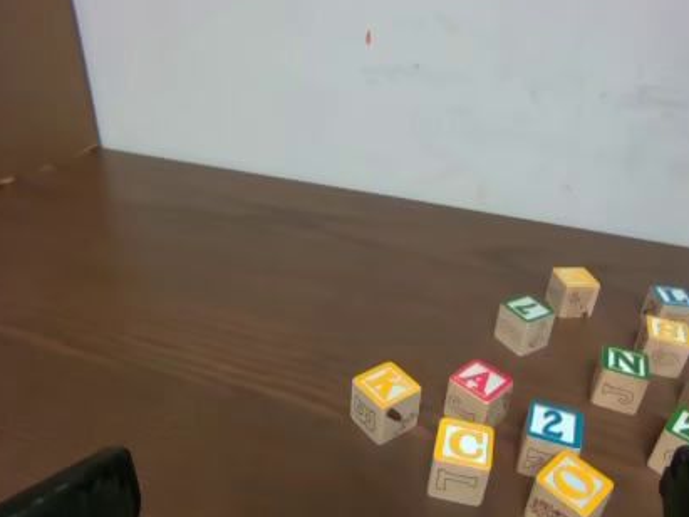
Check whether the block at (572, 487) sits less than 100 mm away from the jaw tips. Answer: No
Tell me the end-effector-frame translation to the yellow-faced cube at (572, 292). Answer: Right by 140 mm, down by 124 mm, forward by 316 mm
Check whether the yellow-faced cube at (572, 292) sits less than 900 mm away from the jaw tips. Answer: Yes
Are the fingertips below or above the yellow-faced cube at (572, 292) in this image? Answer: Below
